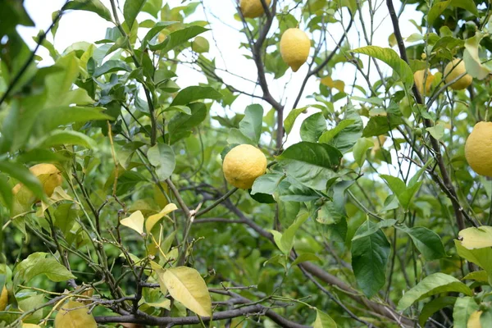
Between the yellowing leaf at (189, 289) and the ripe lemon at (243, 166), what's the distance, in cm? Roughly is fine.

22 cm

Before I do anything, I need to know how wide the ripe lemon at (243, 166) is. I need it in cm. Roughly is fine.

7 cm

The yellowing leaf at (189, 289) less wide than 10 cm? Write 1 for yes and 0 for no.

1

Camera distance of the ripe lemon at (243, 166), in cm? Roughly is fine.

123 cm

